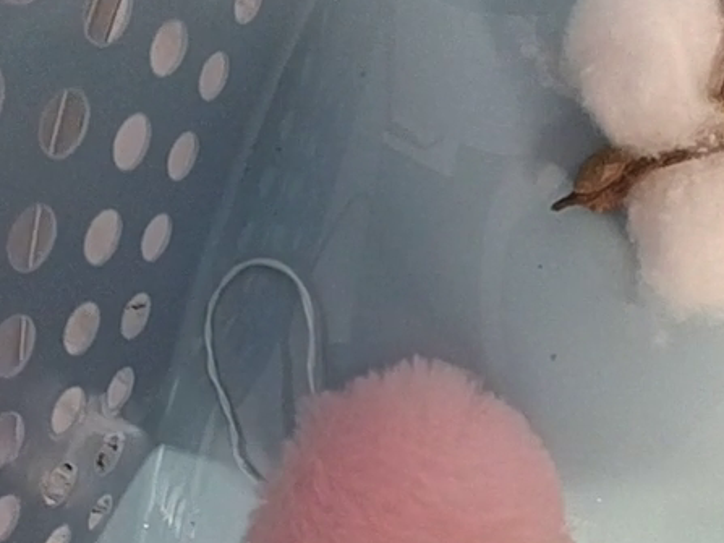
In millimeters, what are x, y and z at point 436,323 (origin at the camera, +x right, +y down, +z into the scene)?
(15, 10, 109)

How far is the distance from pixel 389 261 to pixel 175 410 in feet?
0.196

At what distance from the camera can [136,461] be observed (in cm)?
11.3

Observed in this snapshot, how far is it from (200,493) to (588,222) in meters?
0.106

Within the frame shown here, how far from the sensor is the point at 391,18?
0.105 metres

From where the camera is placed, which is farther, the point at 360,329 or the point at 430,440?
the point at 360,329

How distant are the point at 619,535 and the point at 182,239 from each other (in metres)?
0.115

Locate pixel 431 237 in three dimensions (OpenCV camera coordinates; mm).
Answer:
(14, -7, 107)

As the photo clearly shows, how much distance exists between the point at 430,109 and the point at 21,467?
0.098m

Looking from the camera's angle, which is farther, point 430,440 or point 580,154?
point 580,154

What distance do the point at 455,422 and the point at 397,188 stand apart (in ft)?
0.161

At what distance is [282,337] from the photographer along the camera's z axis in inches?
4.46

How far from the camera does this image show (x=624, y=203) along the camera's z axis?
0.303 feet

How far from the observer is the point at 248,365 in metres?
0.115

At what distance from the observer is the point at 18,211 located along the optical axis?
0.058m

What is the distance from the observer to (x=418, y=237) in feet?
0.354

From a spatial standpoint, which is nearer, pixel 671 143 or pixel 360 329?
pixel 671 143

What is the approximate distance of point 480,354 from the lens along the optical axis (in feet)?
0.354

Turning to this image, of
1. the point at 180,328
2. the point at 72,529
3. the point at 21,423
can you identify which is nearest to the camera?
the point at 21,423

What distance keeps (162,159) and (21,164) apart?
3.1 centimetres

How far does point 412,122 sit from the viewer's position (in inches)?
4.18

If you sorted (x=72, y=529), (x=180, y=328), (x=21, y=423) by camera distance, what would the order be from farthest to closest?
1. (x=180, y=328)
2. (x=72, y=529)
3. (x=21, y=423)

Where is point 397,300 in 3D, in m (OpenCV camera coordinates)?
(0.007, 0.006, 0.109)
